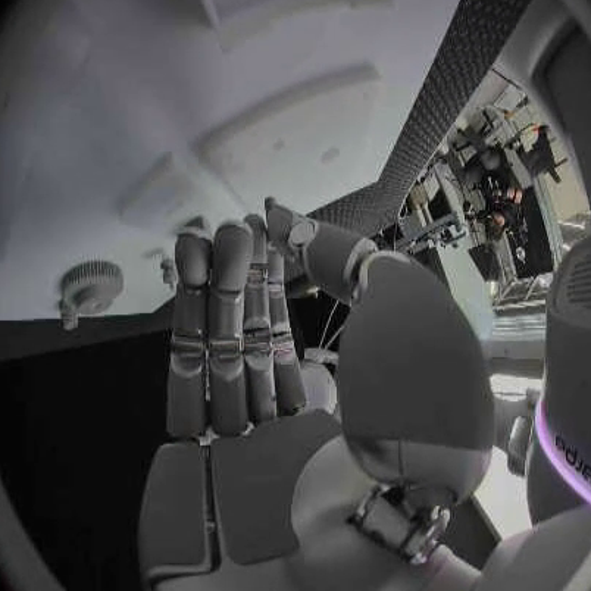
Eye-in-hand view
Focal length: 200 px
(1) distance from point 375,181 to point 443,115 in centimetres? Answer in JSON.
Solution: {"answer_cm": 11.4}
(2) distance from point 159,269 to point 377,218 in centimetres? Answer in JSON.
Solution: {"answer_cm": 42.7}
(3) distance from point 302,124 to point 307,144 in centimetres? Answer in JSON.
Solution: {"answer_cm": 2.0}
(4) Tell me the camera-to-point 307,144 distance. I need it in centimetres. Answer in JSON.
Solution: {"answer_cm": 12.8}
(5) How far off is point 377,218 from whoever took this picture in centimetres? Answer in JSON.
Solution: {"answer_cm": 41.9}
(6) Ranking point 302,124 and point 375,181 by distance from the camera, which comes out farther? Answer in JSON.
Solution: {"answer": "point 375,181"}
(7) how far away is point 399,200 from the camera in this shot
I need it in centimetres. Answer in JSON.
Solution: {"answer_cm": 36.5}
